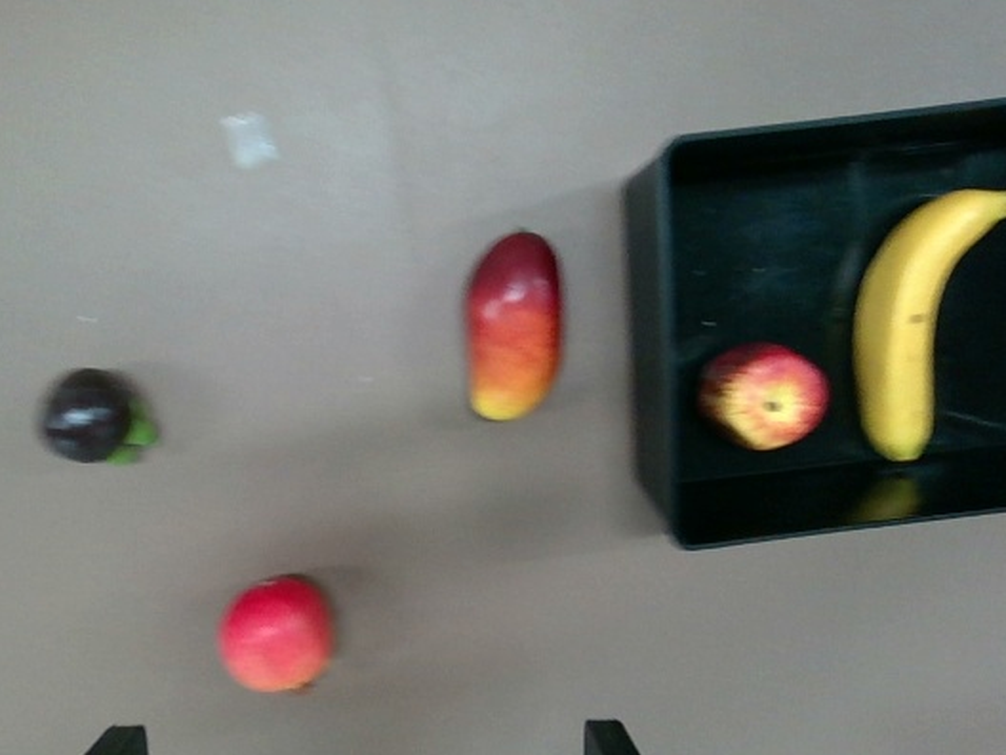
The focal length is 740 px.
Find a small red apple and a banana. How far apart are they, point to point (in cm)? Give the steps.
Small red apple: pixel (764, 393), depth ≈ 46.5 cm
Banana: pixel (909, 271), depth ≈ 47.9 cm
Offset across the image ≈ 13.1 cm
Depth offset = 47.9 − 46.5 = 1.4 cm
Distance = √(offset across the image² + depth offset²) = √(13.1² + 1.4²) = 13.2 cm
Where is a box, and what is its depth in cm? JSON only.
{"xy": [757, 224], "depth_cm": 50.2}
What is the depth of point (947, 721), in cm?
61.0
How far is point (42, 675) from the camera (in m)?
0.57
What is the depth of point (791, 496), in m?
0.51
